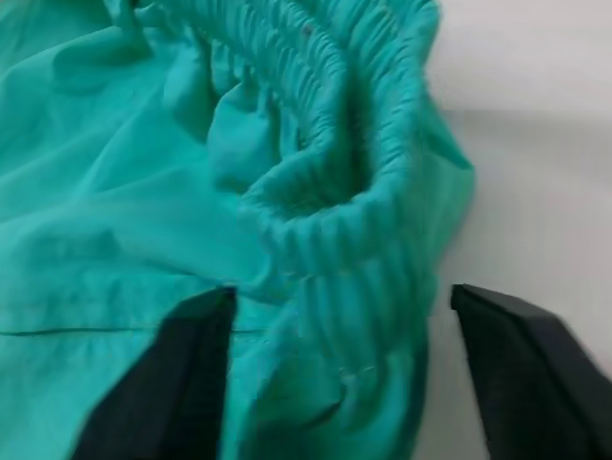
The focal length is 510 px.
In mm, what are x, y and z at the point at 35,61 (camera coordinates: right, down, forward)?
(-113, -70, 210)

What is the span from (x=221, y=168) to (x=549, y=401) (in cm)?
10.2

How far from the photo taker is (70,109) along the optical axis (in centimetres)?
20.4

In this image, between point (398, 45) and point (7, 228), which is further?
point (7, 228)

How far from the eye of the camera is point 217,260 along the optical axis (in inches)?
5.22

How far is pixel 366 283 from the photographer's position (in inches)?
3.09

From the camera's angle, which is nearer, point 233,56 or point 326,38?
point 326,38

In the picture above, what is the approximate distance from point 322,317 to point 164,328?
2.5 centimetres

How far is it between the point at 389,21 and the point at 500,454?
7.8 centimetres

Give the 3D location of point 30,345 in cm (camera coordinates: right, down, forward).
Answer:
(-8.2, 3.4, 14.7)

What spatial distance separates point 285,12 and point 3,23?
19.0 centimetres

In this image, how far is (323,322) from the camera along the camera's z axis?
0.082m

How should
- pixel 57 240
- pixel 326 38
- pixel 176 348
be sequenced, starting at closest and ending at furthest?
pixel 176 348, pixel 326 38, pixel 57 240

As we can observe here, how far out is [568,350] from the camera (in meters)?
0.071

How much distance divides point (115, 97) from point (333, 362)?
152 mm

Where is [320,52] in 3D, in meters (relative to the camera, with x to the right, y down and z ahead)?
(0.003, -0.036, 0.107)

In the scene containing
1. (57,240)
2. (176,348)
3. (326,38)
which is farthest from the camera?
(57,240)

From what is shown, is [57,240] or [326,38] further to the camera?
[57,240]

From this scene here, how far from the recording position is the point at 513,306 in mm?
81

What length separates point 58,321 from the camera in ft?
0.474

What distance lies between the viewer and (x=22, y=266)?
151 mm

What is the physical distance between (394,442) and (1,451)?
127 mm

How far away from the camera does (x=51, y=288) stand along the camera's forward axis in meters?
0.147
